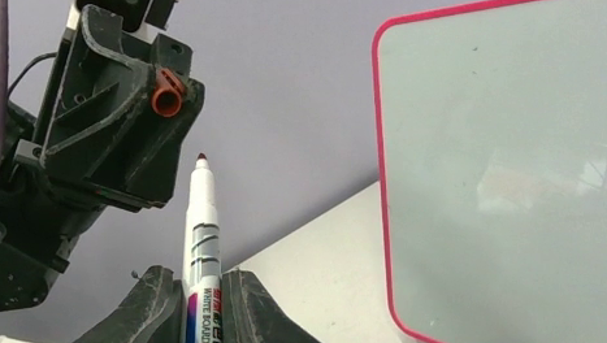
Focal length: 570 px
Tell me the distance from the viewpoint to the spot at pixel (x=159, y=169).
1: 80.7 centimeters
2: 45.5 centimeters
3: 143.3 centimeters
4: 25.6 centimeters

4

Depth estimate for the spot at pixel (x=90, y=215), please.
1: 17.3 centimeters
2: 35.0 centimeters

2

What's the camera's distance to the spot at pixel (x=580, y=118)?
1: 36.7 centimeters
2: 51.4 centimeters

1

Is the separation between the spot at pixel (x=601, y=234) and the camera under 50 centimeters?
1: Yes
2: No

1

I'd like the distance from the camera to the spot at pixel (x=86, y=211).
1: 34.3 centimeters
2: 21.6 centimeters

1

